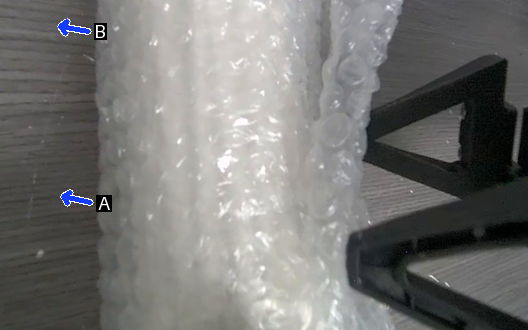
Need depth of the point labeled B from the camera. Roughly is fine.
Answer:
roughly 6 in
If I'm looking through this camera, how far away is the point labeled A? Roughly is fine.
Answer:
roughly 5 in
